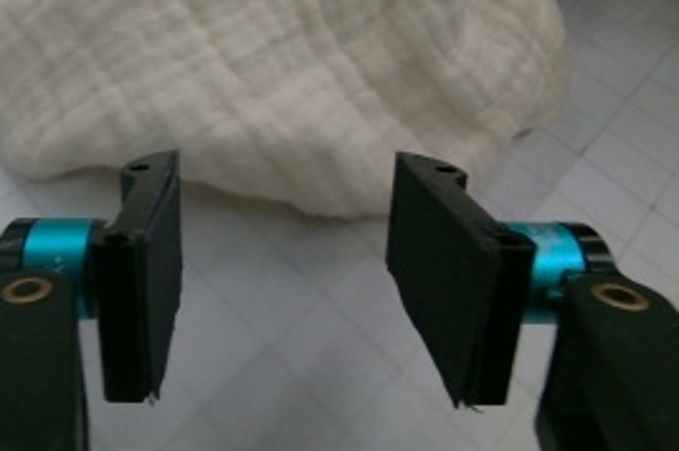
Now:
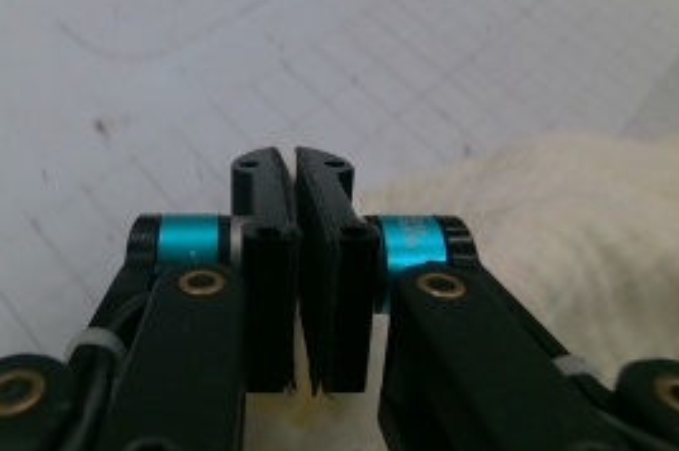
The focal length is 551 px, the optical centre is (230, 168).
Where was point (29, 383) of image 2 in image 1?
on the gripper
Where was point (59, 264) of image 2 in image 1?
out of view
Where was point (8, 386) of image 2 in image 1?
on the gripper
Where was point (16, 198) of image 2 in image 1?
out of view
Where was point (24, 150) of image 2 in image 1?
out of view
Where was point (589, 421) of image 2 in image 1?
on the gripper
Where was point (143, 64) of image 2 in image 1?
out of view
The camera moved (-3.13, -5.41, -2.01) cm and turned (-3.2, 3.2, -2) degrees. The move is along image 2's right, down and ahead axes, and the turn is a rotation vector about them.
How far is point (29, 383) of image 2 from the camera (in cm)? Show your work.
Same point in image 1: it moves with the camera, so can't triangulate
Depth by eye ≈ 5.7 cm
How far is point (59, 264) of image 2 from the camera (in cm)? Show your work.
Same point in image 1: out of view, so can't triangulate
Depth by eye ≈ 16.7 cm
